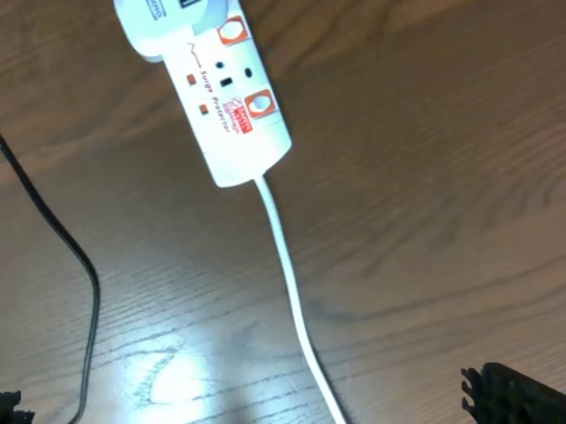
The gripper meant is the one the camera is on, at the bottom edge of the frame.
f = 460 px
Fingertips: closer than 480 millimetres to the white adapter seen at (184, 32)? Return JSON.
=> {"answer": true}
